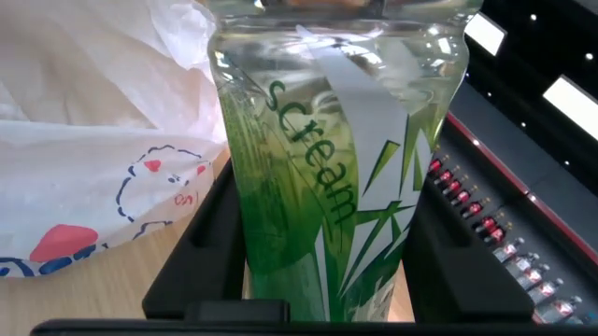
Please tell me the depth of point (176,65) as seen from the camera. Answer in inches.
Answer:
Point (176,65) has a depth from the camera of 11.2 inches.
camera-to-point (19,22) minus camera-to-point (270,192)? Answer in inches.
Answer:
The depth of point (19,22) exceeds that of point (270,192) by 7.7 inches.
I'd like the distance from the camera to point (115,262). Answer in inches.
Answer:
The depth at point (115,262) is 8.6 inches.
